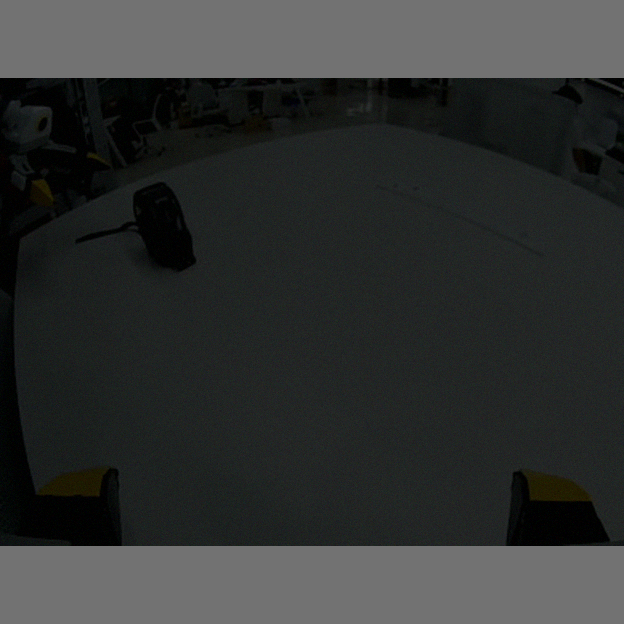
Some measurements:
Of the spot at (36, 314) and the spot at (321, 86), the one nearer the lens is the spot at (36, 314).
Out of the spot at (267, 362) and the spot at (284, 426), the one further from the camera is the spot at (267, 362).
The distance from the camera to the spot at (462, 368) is 25 centimetres.
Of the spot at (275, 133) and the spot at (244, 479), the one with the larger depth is the spot at (275, 133).
